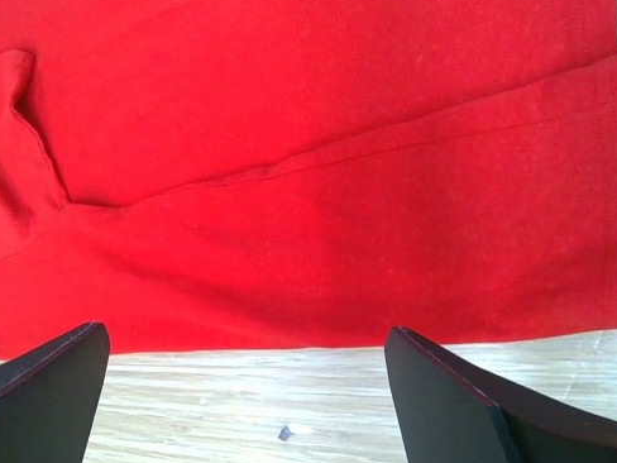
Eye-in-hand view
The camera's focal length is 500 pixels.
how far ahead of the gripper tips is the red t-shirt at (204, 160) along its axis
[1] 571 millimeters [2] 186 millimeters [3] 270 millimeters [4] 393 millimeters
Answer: [2]
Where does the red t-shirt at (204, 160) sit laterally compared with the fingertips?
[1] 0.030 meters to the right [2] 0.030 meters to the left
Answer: [2]
